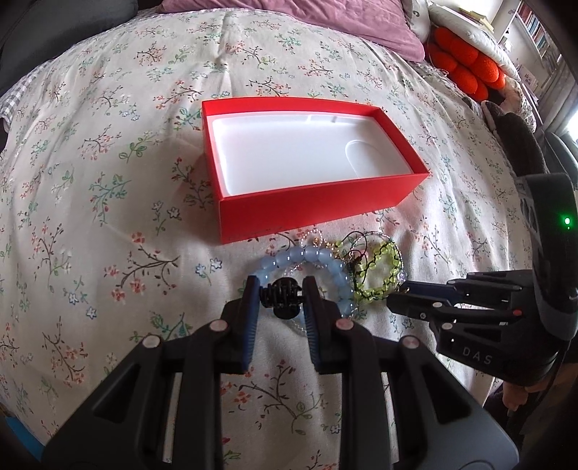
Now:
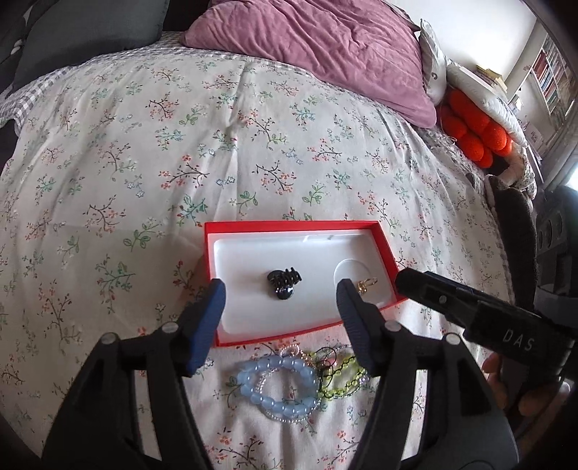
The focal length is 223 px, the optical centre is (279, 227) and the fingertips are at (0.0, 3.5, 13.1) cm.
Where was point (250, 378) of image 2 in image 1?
[268, 277]
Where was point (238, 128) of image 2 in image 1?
[228, 56]
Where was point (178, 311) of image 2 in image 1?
[178, 205]
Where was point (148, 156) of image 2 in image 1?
[141, 89]
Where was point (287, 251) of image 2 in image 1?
[291, 129]
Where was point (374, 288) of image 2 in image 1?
[389, 168]
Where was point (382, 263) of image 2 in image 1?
[394, 145]
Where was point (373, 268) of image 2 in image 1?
[384, 151]
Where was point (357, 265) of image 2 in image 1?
[367, 147]
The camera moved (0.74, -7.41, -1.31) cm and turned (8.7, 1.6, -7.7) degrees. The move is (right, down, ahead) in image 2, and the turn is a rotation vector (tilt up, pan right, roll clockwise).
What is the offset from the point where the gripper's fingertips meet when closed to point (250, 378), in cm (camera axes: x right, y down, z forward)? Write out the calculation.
In image 1: (268, 277)
Lens distortion: too large to triangulate
Estimated depth ≈ 16.0 cm
Right of the camera ≈ -2.5 cm
Down from the camera ≈ 13.1 cm
Offset = (right, down, depth) - fingertips = (-2.5, 13.1, 16.0) - (0.0, 3.5, 13.1) = (-2.5, 9.6, 2.9) cm
Between the fingers? no
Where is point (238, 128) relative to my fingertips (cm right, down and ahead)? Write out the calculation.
In image 1: (228, 56)
Lens distortion: too large to triangulate
Estimated depth ≈ 29.0 cm
Right of the camera ≈ -5.7 cm
Down from the camera ≈ -14.1 cm
Offset = (right, down, depth) - fingertips = (-5.7, -14.1, 29.0) - (0.0, 3.5, 13.1) = (-5.7, -17.6, 15.9) cm
Between the fingers? no
